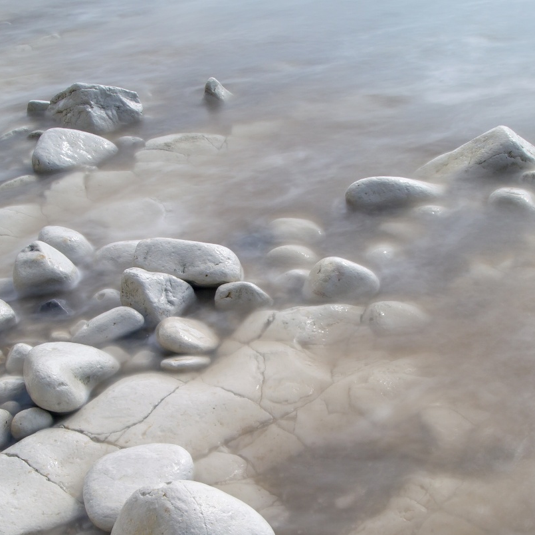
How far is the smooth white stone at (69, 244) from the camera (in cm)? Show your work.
Opposite edges: (44, 226), (91, 257)
Actual size ≈ 32.7 cm
Apparent size = √((91 - 44)² + (257 - 226)²) = 56 px
Focal length ≈ 770 px
Distance from the camera = focal length × actual size / apparent size = 770 × 32.7 / 56 = 449.6 cm
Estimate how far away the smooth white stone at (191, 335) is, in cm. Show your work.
Opposite edges: (155, 334), (219, 339)
Actual size ≈ 29.2 cm
Apparent size = √((219 - 155)² + (339 - 334)²) = 64 px
Distance from the camera = focal length × actual size / apparent size = 770 × 29.2 / 64 = 351.3 cm
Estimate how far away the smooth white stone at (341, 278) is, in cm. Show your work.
Opposite edges: (305, 282), (379, 281)
Actual size ≈ 37.6 cm
Apparent size = √((379 - 305)² + (282 - 281)²) = 74 px
Distance from the camera = focal length × actual size / apparent size = 770 × 37.6 / 74 = 391.2 cm
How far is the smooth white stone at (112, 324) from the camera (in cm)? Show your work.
Opposite edges: (75, 342), (138, 312)
Actual size ≈ 33.5 cm
Apparent size = √((138 - 75)² + (342 - 312)²) = 70 px
Distance from the camera = focal length × actual size / apparent size = 770 × 33.5 / 70 = 368.5 cm
